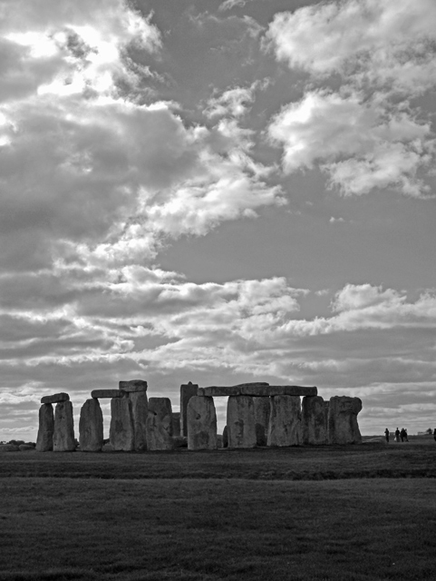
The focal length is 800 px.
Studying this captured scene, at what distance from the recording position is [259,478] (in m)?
25.4

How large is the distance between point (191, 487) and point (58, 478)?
203 inches

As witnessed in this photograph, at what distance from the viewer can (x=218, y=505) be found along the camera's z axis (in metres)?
18.5

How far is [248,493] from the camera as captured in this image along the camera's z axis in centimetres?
2050

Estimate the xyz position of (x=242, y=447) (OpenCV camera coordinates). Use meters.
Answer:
(1.19, 7.59, 38.72)

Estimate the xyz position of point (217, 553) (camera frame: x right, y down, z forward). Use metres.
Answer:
(-0.02, 4.51, 13.73)

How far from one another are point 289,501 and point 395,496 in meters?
3.10

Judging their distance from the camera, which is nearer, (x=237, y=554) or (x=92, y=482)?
(x=237, y=554)

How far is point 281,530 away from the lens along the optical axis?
51.9 feet

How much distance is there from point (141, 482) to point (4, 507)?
539cm

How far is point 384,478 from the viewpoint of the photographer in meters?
24.9

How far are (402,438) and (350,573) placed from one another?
131 ft

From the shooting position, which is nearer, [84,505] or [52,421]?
[84,505]

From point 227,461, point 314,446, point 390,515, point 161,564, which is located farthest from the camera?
point 314,446

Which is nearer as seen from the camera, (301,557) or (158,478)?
(301,557)

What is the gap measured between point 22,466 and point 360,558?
18117 mm

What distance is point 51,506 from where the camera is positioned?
735 inches

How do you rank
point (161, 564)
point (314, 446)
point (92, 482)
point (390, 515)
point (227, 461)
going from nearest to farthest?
point (161, 564), point (390, 515), point (92, 482), point (227, 461), point (314, 446)

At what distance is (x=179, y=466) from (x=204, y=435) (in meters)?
10.0

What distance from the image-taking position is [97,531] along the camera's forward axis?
614 inches

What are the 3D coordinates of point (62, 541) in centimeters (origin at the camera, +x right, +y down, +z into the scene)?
(-285, 461, 1466)

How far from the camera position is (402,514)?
17312 millimetres

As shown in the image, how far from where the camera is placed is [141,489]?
2112 centimetres
